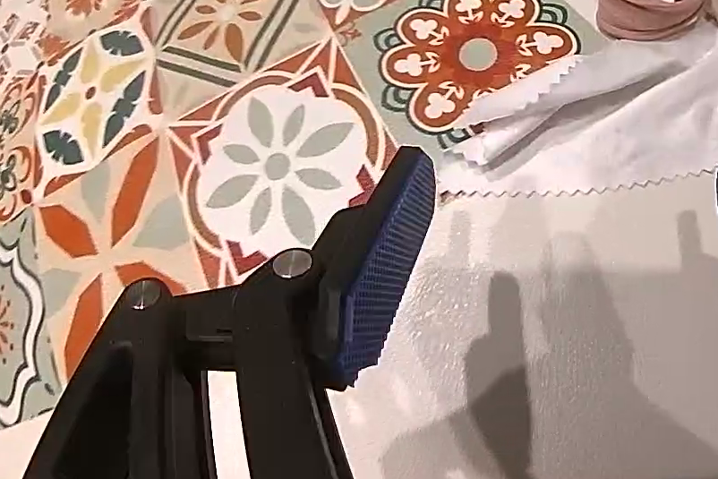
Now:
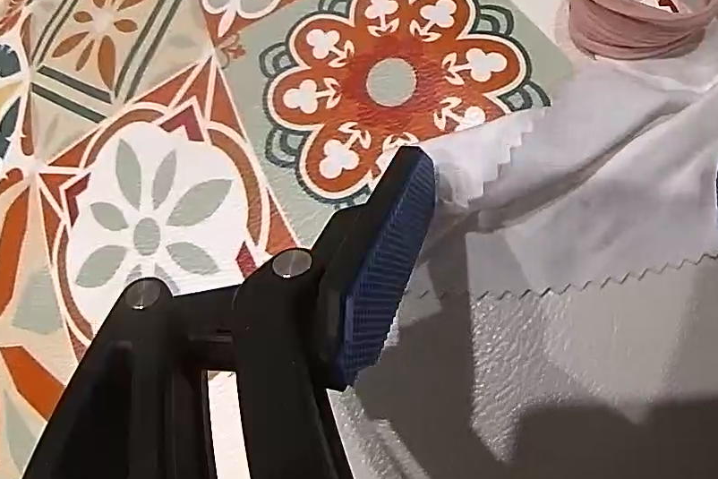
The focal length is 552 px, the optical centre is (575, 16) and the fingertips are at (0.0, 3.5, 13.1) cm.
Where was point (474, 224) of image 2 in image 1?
[531, 141]
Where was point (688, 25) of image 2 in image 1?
[681, 11]
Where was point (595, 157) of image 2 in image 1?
[620, 93]
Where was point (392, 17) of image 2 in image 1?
[477, 10]
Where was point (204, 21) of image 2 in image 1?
[322, 12]
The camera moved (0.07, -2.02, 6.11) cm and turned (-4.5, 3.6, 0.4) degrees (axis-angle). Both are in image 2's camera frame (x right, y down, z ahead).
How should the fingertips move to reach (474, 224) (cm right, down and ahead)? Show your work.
Match in image 1: (531, 141)
Lens distortion: too large to triangulate
Depth by eye ≈ 12.4 cm
Right of the camera ≈ -2.4 cm
Down from the camera ≈ 5.0 cm
Offset = (right, down, depth) − fingertips = (-2.4, 5.0, 12.4) − (0.0, 3.5, 13.1) = (-2.4, 1.5, -0.7) cm
Would closing now pinch that exact spot? maybe
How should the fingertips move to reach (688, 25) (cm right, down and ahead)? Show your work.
Match in image 1: (681, 11)
Lens distortion: small
Corrected for the turn = (681, 11) rotated by (4.5, -3.6, -0.4) degrees = (646, -33)
Parallax in y = -33 − 25 = -58 px
Pixels from centre = -33 − 16 = -49 px
Depth = (focal length × move down − pixels from centre × move ahead) / parallax = (552 × (-2.02) − (-49) × 6.11) / (-58) = (-1115.04 − (-299.39)) / (-58) = -815.65 / (-58) = 14.1 cm
Right of the camera = (x − centre x) × depth / focal length = (688 − 575) × 14.1 / 552 = 2.9 cm
Down from the camera = (y − centre y) × depth / focal length = (25 − 16) × 14.1 / 552 = 0.2 cm
Offset = (right, down, depth) − fingertips = (2.9, 0.2, 14.1) − (0.0, 3.5, 13.1) = (2.9, -3.3, 1.0) cm
Would closing now pinch that exact spot? no
